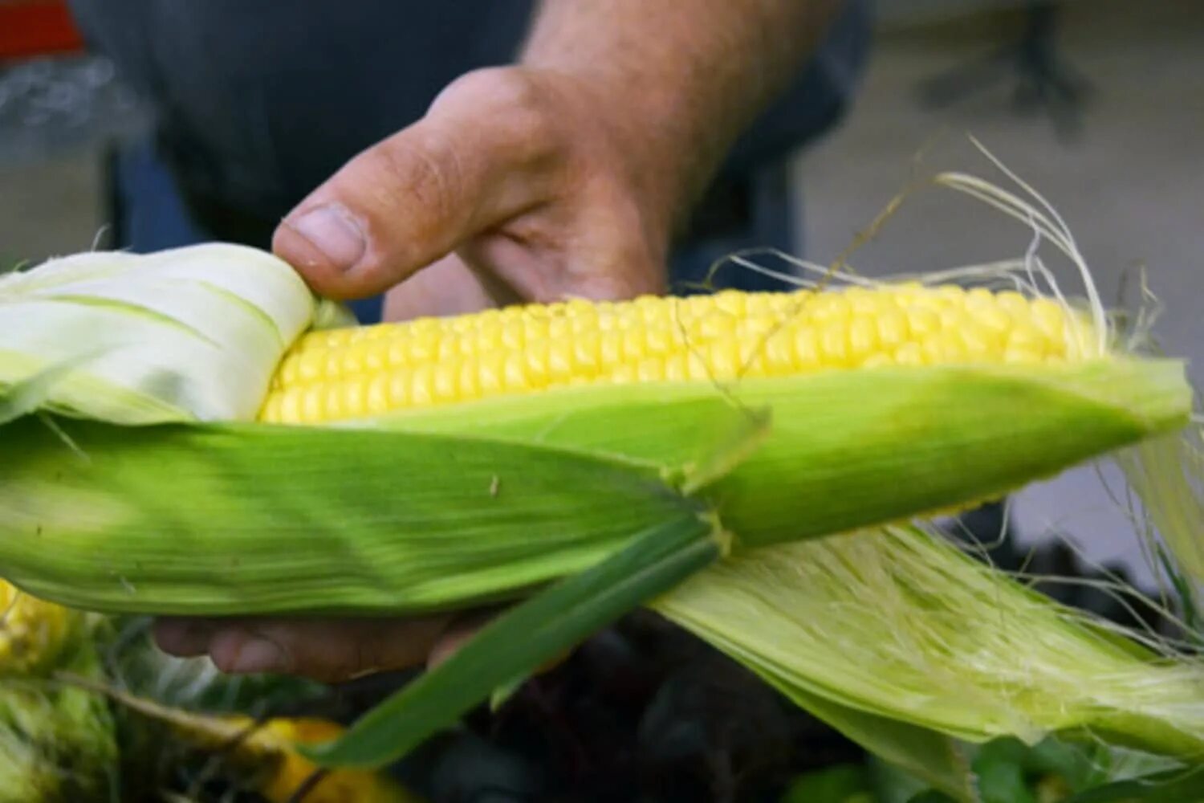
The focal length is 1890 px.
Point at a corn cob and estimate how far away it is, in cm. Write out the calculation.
Pixel: (664, 344)
Edges: (272, 380), (1079, 319)
Size in the image = √((1079 - 272)² + (380 - 319)²) = 809 px
Actual size ≈ 16.5 cm
Depth = focal length × actual size / size in the image = 1890 × 16.5 / 809 = 38.5 cm
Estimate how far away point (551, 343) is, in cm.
39.1
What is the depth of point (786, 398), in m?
0.363
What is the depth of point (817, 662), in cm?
38.8
